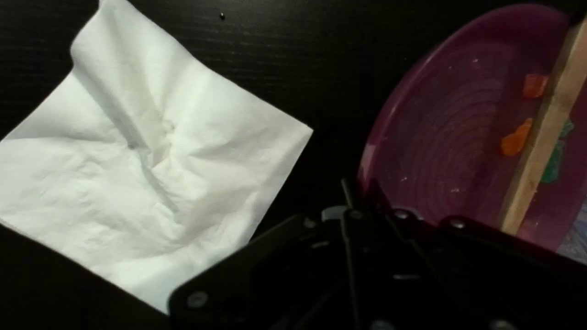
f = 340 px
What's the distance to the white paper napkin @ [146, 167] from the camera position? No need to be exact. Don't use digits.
Twenty-two centimetres
